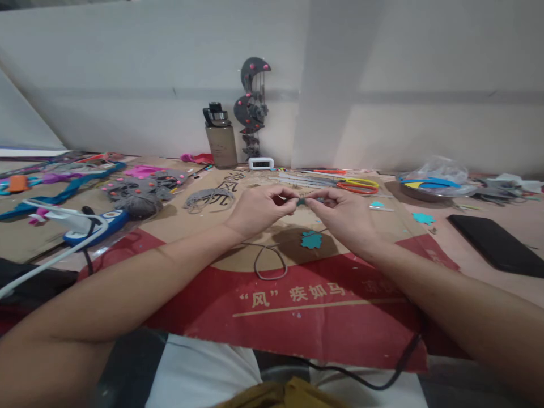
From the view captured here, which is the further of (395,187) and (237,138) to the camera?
(237,138)

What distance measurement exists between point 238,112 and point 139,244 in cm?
49.4

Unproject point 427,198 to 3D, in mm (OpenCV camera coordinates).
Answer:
(413, -20, 487)

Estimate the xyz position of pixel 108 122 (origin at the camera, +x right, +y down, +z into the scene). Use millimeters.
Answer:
(-642, -422, 681)

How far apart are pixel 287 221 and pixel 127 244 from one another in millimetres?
294

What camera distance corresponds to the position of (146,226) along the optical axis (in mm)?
345

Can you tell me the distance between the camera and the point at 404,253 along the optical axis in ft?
0.683

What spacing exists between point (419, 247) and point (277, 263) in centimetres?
25.1

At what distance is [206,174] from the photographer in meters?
0.578

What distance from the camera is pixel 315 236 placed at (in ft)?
1.078

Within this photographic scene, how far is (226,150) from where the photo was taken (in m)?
0.559

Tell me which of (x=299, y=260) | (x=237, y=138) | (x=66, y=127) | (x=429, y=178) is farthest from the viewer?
(x=66, y=127)

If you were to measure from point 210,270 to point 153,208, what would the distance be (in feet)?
0.715

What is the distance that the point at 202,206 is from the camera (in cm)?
41.1

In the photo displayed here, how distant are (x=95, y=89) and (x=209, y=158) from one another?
1.820 ft

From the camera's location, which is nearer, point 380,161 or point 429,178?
point 429,178

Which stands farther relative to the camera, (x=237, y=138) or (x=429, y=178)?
(x=237, y=138)

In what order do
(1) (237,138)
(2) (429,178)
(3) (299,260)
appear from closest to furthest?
(3) (299,260) → (2) (429,178) → (1) (237,138)

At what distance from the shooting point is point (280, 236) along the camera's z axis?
33.2cm

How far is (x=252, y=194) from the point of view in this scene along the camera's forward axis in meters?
0.246

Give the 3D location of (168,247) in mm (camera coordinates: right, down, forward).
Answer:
(-128, 71, 218)

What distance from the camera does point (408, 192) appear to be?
510mm

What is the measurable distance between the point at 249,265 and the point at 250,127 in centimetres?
49.9
